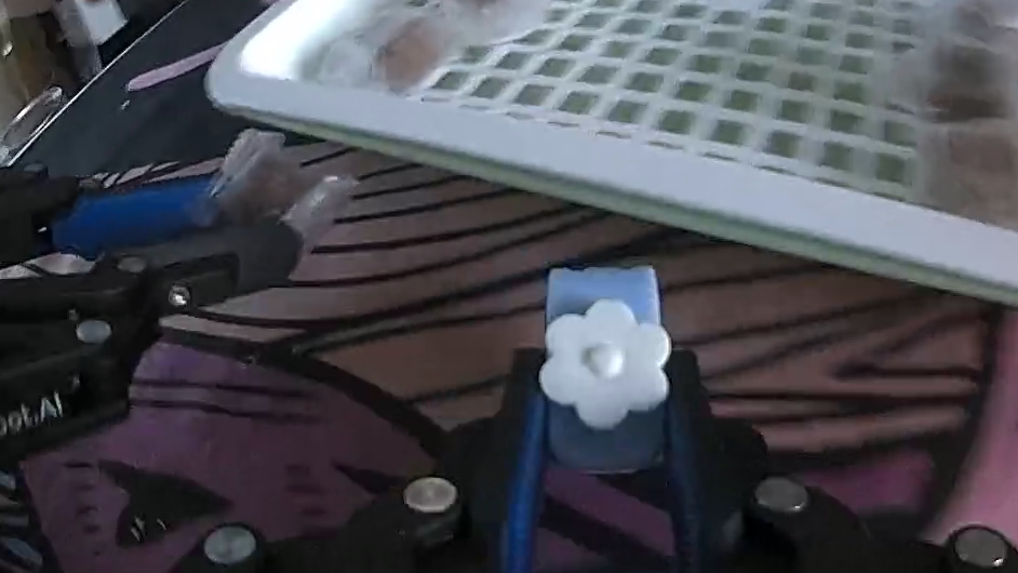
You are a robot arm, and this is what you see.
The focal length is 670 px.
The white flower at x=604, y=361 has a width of 1.9 cm.
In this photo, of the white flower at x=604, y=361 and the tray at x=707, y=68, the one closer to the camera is the white flower.
